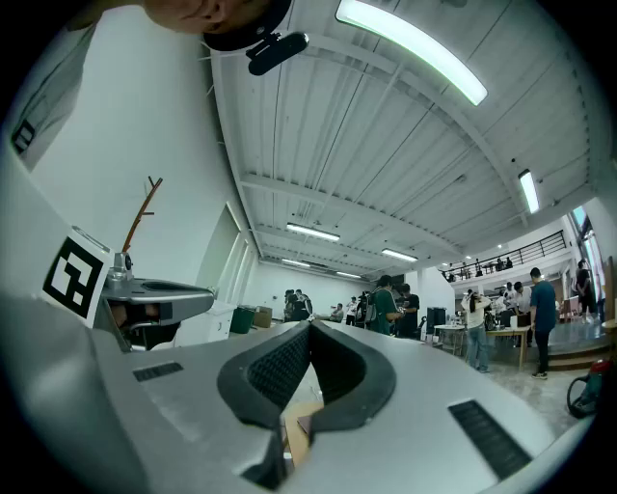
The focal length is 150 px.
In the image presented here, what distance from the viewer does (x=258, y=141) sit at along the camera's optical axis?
164.3cm

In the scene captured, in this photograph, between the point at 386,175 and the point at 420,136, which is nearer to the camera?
the point at 420,136

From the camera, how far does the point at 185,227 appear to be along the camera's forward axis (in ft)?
4.723

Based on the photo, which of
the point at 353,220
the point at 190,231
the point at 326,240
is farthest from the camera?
the point at 326,240

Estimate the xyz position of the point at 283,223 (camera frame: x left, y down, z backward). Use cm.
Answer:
(65.2, -61.8, -364.4)

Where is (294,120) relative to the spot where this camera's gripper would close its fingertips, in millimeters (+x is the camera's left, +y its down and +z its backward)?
(163, -1486, -1227)

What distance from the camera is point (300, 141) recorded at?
158.1cm

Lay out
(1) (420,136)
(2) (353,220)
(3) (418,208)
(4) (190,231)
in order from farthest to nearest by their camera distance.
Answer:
(2) (353,220) > (3) (418,208) > (4) (190,231) > (1) (420,136)

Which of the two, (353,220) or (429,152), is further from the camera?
(353,220)

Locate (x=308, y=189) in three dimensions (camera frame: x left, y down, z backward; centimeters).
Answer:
(1.1, -95.1, -229.6)

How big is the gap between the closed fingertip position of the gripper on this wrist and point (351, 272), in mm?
5672

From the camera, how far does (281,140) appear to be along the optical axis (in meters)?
1.596

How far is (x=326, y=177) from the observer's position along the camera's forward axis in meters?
2.047

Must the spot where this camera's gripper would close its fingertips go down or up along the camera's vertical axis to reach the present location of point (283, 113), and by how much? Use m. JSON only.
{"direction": "up", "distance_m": 1.546}

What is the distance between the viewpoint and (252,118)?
4.409ft

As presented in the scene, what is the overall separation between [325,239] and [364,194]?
2.086 m

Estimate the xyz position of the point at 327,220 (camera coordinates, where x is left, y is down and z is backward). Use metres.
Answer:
(-0.386, -0.597, -3.154)

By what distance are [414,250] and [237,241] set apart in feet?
15.766

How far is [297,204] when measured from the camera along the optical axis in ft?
9.206

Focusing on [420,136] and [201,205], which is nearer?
[420,136]

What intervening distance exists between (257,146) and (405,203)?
8.033ft

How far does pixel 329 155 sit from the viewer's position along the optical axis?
169.7 cm

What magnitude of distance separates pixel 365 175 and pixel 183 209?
236.2 cm

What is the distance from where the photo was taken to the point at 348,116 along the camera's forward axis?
1178mm

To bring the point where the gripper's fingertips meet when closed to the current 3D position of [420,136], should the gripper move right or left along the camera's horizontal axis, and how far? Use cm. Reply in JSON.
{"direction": "right", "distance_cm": 121.9}

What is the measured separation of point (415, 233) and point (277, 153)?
2935 millimetres

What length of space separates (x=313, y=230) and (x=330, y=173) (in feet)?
4.184
